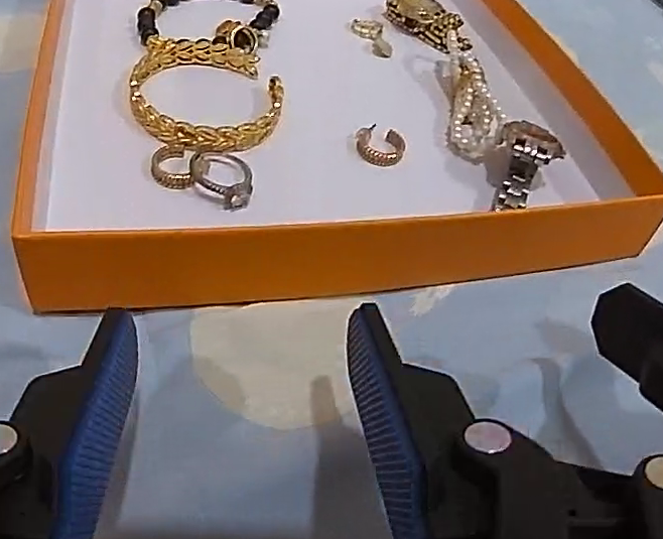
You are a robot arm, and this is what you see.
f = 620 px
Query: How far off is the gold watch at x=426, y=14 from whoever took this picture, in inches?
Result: around 11 inches
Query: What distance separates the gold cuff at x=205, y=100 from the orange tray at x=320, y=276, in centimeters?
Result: around 10 centimeters
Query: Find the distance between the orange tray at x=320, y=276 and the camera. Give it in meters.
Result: around 0.17 meters
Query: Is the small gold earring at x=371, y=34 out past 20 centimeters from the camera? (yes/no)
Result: yes
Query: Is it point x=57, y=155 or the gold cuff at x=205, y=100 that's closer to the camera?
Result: point x=57, y=155
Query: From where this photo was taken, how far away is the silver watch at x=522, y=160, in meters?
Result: around 0.22 meters
